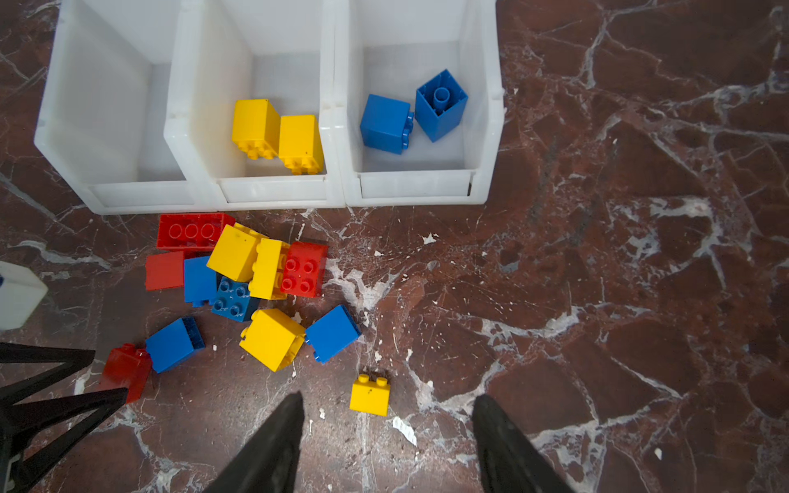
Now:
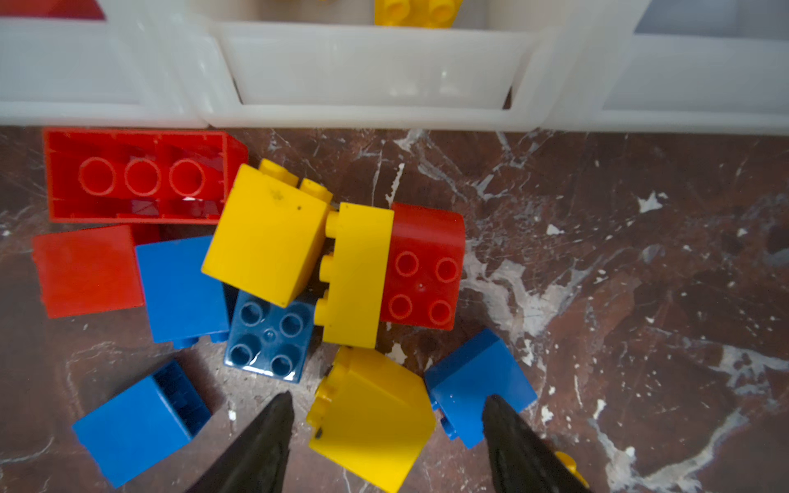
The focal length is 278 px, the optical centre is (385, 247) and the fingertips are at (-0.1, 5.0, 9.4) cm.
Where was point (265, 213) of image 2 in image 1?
[231, 243]
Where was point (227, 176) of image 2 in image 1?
[222, 229]
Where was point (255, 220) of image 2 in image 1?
[228, 245]
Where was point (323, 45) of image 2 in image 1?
[256, 183]
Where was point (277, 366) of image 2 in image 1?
[232, 311]
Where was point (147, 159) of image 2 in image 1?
[194, 224]
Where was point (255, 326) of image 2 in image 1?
[225, 292]
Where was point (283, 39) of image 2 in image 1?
[241, 182]
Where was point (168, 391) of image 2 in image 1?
[187, 327]
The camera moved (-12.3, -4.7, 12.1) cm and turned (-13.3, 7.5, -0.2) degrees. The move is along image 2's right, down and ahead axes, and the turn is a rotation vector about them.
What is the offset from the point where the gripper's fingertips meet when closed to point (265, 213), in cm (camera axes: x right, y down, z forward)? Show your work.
Match in image 1: (231, 243)
Lens distortion: small
Without the rotation = (231, 243) rotated by (13.3, -7.5, 0.2) degrees = (173, 173)
Shift in x = 173 - 265 = -92 px
Pixels from centre = 173 - 385 = -212 px
Depth = (focal length * move right - pixels from centre * move ahead) / shift = (278 * (-12.3) - (-212) * 12.1) / (-92) = (-3419.4 - (-2565.2)) / (-92) = -854.2 / (-92) = 9.3 cm
Right of the camera = (x - centre x) * depth / focal length = (265 - 385) * 9.3 / 278 = -4.0 cm
Down from the camera = (y - centre y) * depth / focal length = (213 - 247) * 9.3 / 278 = -1.1 cm
From the fingertips = (right, down, depth) - fingertips = (-4.0, -1.1, 9.3) - (-0.1, 5.0, 9.4) = (-3.9, -6.1, -0.1) cm
Between the fingers? no
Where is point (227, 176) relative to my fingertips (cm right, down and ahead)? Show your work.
Match in image 1: (222, 229)
Lens distortion: small
Without the rotation = (222, 229) rotated by (13.3, -7.5, 0.2) degrees = (159, 156)
Shift in x = 159 - 227 = -68 px
Pixels from centre = 159 - 385 = -226 px
Depth = (focal length * move right - pixels from centre * move ahead) / shift = (278 * (-12.3) - (-226) * 12.1) / (-68) = (-3419.4 - (-2734.6)) / (-68) = -684.8 / (-68) = 10.1 cm
Right of the camera: about -5.7 cm
Down from the camera: about -2.4 cm
From the fingertips = (right, down, depth) - fingertips = (-5.7, -2.4, 10.1) - (-0.1, 5.0, 9.4) = (-5.6, -7.4, 0.7) cm
Between the fingers? no
